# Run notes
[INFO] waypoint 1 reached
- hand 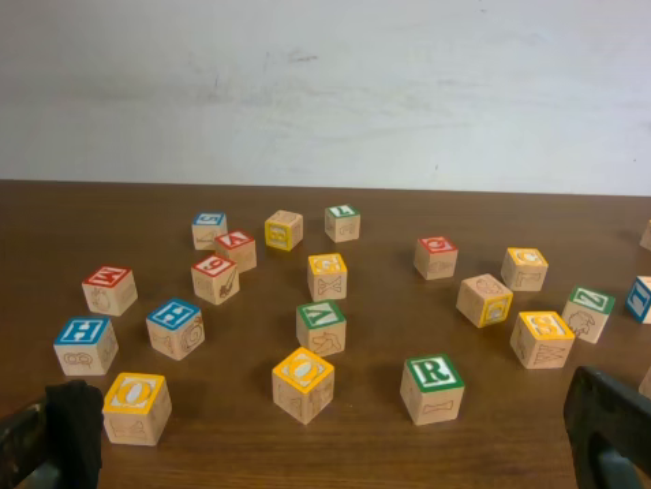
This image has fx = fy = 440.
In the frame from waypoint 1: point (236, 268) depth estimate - 407mm
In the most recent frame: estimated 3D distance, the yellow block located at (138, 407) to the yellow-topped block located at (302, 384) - 99mm
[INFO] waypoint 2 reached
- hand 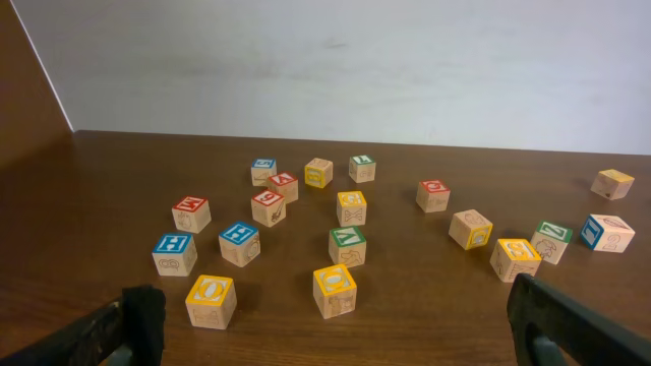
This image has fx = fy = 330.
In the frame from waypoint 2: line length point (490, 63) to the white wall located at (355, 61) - 222mm
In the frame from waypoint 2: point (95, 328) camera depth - 67mm
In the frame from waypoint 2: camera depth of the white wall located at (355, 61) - 559mm
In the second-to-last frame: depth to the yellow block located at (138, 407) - 263mm
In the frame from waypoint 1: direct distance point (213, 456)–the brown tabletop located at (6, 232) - 410mm
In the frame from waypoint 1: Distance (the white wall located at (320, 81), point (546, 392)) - 430mm
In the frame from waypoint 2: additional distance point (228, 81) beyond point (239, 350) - 335mm
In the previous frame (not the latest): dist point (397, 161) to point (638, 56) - 309mm
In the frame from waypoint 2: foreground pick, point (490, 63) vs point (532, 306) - point (532, 306)
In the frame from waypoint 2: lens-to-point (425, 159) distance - 566mm
